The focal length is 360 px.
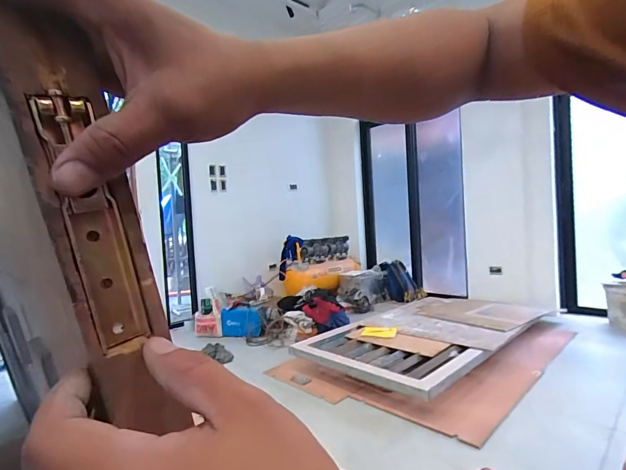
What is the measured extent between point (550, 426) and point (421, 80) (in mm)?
1714

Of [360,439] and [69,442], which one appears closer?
[69,442]

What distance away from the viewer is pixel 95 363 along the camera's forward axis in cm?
17.9

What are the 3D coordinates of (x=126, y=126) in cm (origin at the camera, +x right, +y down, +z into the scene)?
(-8.7, -5.0, 16.7)

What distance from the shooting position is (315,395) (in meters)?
1.873

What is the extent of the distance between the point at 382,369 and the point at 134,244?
5.707 feet

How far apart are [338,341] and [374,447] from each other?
2.895ft

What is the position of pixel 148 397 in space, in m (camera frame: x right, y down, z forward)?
(-0.087, 0.085, 0.190)

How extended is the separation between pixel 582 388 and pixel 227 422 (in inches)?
85.74

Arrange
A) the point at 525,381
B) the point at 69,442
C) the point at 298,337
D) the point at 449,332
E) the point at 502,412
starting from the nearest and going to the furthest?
the point at 69,442, the point at 502,412, the point at 525,381, the point at 449,332, the point at 298,337

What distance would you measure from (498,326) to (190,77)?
261.1 centimetres

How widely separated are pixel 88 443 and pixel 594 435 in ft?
6.120

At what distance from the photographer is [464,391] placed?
176.0cm

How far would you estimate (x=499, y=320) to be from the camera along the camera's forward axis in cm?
246.0

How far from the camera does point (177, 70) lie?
0.574 ft

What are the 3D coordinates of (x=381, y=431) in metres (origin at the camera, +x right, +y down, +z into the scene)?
(0.281, 0.801, 1.469)

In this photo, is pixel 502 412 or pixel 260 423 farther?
pixel 502 412

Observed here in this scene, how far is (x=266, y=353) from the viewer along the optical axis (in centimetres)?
255.7

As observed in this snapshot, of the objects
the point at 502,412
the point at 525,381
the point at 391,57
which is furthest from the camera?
the point at 525,381

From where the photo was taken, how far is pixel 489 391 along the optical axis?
1799 millimetres

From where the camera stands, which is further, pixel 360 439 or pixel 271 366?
pixel 271 366

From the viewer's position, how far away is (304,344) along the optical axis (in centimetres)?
220.3

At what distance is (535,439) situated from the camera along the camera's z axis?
1.403 meters
